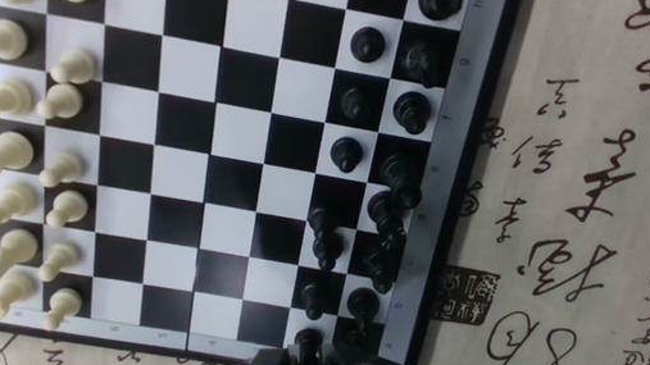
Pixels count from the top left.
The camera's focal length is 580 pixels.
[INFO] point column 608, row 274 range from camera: 11 inches
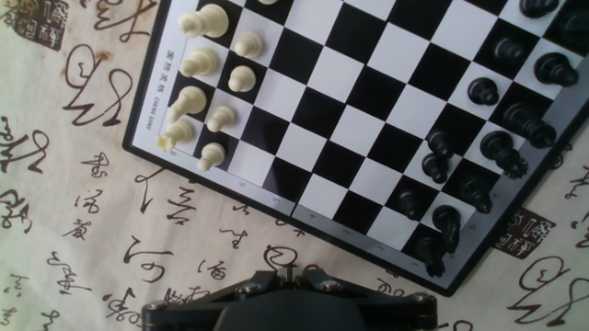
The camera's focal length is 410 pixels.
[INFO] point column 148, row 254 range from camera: 12 inches
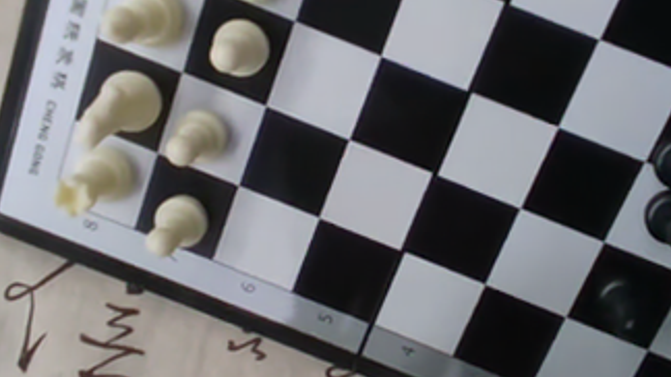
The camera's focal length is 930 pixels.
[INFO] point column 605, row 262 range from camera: 9 inches
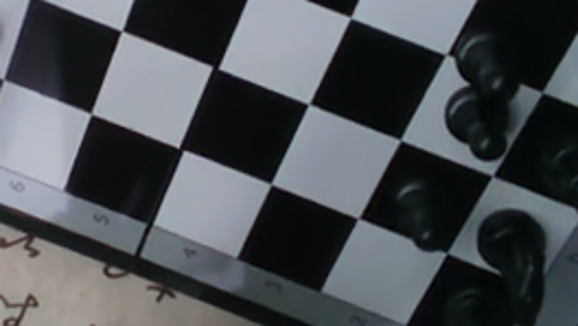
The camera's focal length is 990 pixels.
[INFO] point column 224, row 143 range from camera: 9 inches
